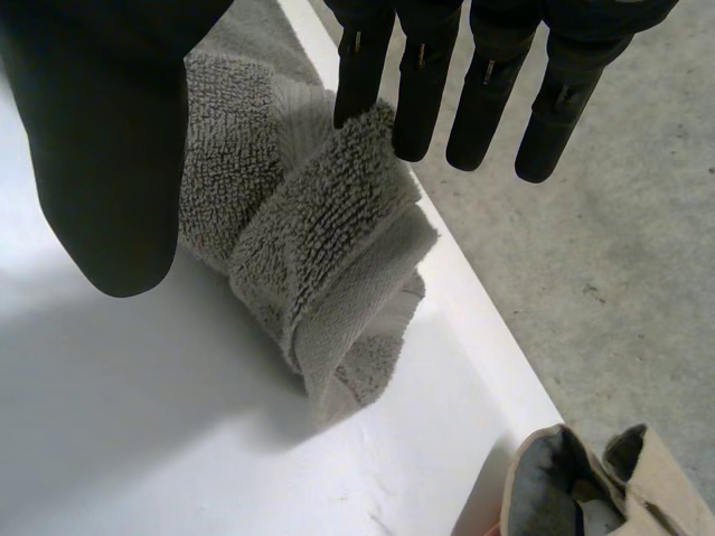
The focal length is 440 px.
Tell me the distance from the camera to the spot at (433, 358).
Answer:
13.1 in or so.
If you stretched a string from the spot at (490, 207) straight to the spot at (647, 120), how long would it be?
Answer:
The distance is about 6.9 in.
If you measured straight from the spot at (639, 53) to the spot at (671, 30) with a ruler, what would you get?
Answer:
Around 1.1 in, point to point.
